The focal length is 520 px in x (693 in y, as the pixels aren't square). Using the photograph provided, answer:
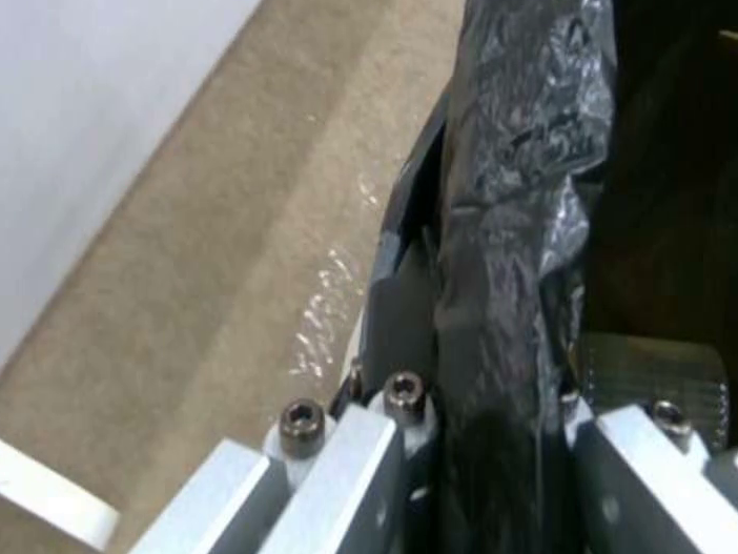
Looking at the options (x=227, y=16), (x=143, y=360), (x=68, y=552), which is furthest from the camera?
(x=227, y=16)

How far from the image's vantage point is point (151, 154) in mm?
565

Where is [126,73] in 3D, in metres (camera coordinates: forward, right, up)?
(0.481, -0.221, 0.140)

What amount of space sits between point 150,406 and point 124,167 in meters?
0.184

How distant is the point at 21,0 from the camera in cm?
35.5

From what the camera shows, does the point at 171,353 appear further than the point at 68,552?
Yes

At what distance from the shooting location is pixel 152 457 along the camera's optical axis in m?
0.460

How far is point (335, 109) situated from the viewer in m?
0.634

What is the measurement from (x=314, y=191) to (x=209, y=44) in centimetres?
17.6

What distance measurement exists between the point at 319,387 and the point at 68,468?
216mm

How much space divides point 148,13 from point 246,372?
0.264 m

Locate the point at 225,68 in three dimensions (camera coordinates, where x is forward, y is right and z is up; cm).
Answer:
(63.2, -17.3, 18.9)

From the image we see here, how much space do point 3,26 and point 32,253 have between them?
153mm

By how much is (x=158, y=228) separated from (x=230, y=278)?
0.085 meters

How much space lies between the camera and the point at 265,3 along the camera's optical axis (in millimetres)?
682

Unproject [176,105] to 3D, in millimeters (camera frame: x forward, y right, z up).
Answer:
(573, -210, 141)

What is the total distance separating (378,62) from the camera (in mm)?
674

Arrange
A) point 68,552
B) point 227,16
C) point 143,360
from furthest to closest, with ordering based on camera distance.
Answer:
point 227,16
point 143,360
point 68,552

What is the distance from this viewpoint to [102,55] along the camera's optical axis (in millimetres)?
443

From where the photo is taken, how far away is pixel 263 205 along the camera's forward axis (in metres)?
0.569

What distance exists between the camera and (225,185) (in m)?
0.572

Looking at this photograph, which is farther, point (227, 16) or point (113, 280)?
point (227, 16)
